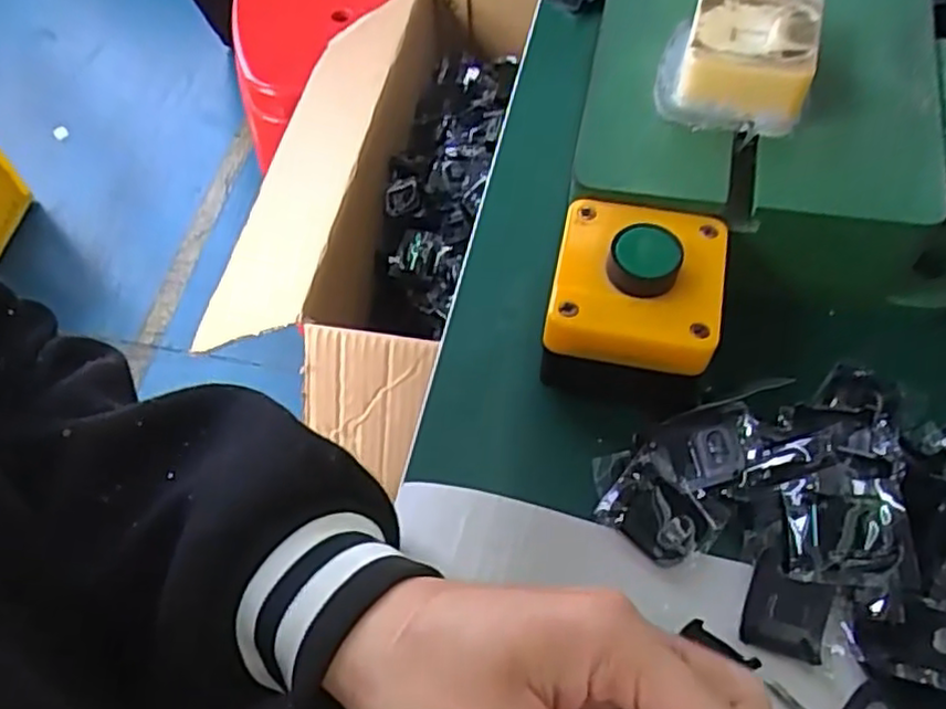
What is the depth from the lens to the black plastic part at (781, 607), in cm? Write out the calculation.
Edge pixels: (774, 550), (745, 644)
Actual size across the view ≈ 3.7 cm
Apparent size = √((774 - 745)² + (644 - 550)²) = 98 px
Focal length ≈ 750 px
Distance from the camera = focal length × actual size / apparent size = 750 × 3.7 / 98 = 28.3 cm
